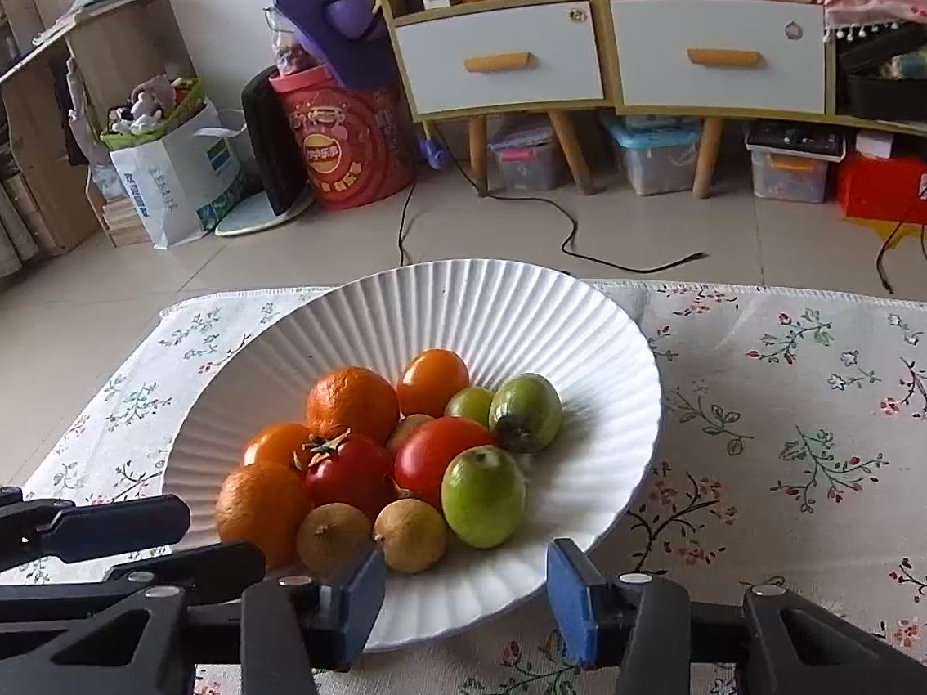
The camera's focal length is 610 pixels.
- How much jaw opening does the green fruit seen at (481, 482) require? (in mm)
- 27 millimetres
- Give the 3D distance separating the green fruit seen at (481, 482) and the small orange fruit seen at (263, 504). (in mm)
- 73 millimetres
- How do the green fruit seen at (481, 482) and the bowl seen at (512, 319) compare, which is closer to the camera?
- the green fruit
